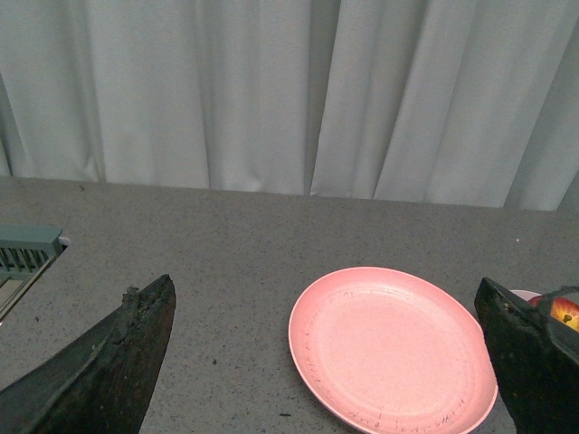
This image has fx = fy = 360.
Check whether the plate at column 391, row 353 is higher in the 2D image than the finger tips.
No
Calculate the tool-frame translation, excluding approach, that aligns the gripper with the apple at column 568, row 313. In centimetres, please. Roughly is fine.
right: 29, down: 21
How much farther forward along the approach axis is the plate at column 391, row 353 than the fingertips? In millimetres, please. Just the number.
198
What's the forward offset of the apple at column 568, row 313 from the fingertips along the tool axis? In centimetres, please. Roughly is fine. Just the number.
21
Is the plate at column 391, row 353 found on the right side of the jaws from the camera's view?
Yes
